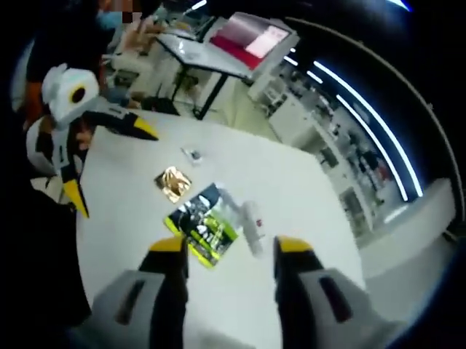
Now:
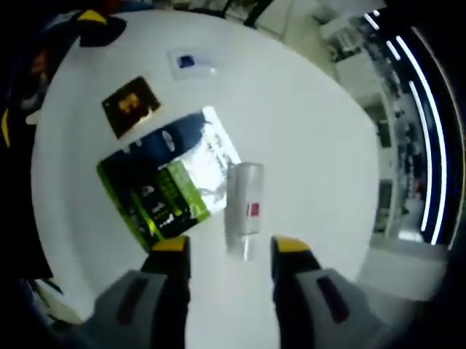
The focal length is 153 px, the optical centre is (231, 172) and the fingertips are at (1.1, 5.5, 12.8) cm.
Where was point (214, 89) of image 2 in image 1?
[216, 170]
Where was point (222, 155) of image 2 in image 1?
[232, 204]
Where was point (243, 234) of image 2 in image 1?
[258, 237]
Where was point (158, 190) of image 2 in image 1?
[207, 227]
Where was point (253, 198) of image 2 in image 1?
[256, 218]
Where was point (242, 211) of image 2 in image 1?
[252, 226]
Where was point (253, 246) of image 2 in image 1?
[264, 245]
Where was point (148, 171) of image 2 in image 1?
[199, 218]
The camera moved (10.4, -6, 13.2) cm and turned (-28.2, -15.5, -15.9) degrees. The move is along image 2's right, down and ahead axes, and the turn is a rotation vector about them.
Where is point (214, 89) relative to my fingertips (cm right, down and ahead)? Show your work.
Same point in image 1: (216, 170)
Lens distortion: large, but it has little effect on this depth
With the camera's turn undone = (216, 170) rotated by (28.2, 15.5, 15.9) degrees = (272, 89)
Parallax in x = 272 - 214 = 58 px
Pixels from centre = 272 - 231 = 41 px
Depth = (focal length * move right - pixels from centre * move ahead) / parallax = (153 * 10.4 - 41 * 13.2) / 58 = (1591.2 - 541.2) / 58 = 1050 / 58 = 18.1 cm
Right of the camera ≈ -2.3 cm
Down from the camera ≈ -11.1 cm
Offset = (right, down, depth) - fingertips = (-2.3, -11.1, 18.1) - (1.1, 5.5, 12.8) = (-3.4, -16.6, 5.3) cm
Is that point where the fingertips would close? no
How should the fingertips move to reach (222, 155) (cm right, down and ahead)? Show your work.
Same point in image 1: (232, 204)
Lens distortion: small
With the camera's turn undone = (232, 204) rotated by (28.2, 15.5, 15.9) degrees = (277, 132)
Parallax in x = 277 - 222 = 55 px
Pixels from centre = 277 - 231 = 46 px
Depth = (focal length * move right - pixels from centre * move ahead) / parallax = (153 * 10.4 - 46 * 13.2) / 55 = (1591.2 - 607.2) / 55 = 984 / 55 = 17.9 cm
Right of the camera = (x - centre x) * depth / focal length = (222 - 231) * 17.9 / 153 = -1.1 cm
Down from the camera = (y - centre y) * depth / focal length = (155 - 172) * 17.9 / 153 = -2.0 cm
Offset = (right, down, depth) - fingertips = (-1.1, -2.0, 17.9) - (1.1, 5.5, 12.8) = (-2.2, -7.5, 5.1) cm
Is that point where the fingertips would close? no
